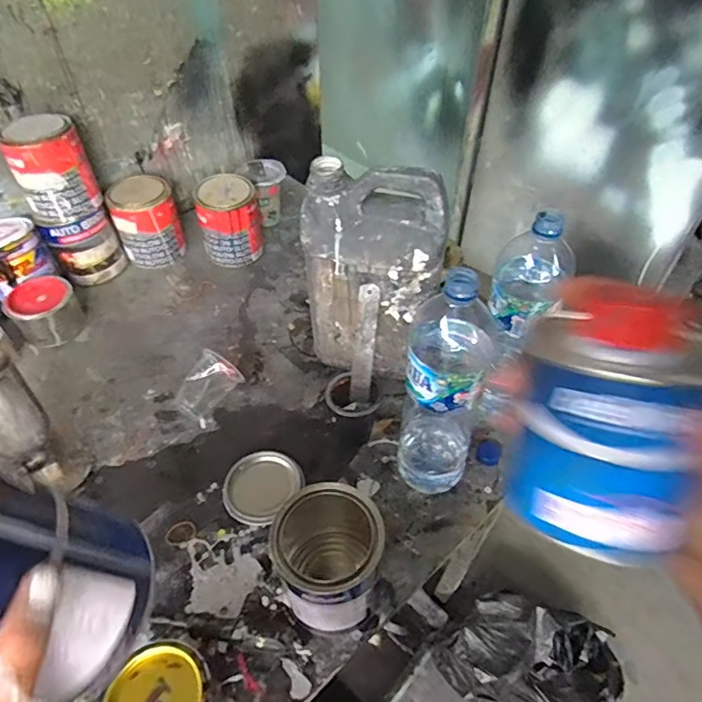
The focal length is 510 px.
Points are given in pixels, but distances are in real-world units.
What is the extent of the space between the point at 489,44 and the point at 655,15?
1.669ft

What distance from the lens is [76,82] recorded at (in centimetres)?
84.5

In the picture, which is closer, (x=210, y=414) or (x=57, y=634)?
(x=57, y=634)

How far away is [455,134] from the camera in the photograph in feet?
6.932

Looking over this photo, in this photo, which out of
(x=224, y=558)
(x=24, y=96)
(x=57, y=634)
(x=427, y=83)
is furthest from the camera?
(x=427, y=83)

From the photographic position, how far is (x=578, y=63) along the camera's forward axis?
140.4 cm

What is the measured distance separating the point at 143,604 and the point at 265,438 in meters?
0.431

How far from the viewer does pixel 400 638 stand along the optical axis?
1365 mm

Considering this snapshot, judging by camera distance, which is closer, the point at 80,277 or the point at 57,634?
the point at 57,634

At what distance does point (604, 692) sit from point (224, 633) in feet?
3.856

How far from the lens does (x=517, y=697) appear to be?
4.042 feet

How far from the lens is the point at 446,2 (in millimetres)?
1825

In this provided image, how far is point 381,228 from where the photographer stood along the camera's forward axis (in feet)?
1.989

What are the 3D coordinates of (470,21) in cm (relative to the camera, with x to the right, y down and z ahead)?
(41.7, -115.2, 178.3)

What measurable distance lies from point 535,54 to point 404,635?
166.3 cm

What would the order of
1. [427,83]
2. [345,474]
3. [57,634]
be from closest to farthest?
1. [57,634]
2. [345,474]
3. [427,83]

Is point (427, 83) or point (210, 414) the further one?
point (427, 83)

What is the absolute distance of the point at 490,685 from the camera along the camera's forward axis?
48.54 inches

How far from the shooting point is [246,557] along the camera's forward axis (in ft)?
2.003

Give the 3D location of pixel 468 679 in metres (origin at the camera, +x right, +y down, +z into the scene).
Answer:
(0.284, 0.792, 1.228)

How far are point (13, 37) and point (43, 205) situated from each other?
240 millimetres

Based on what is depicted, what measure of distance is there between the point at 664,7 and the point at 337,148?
1.627 metres

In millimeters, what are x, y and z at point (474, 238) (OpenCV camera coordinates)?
(480, -435, 1975)
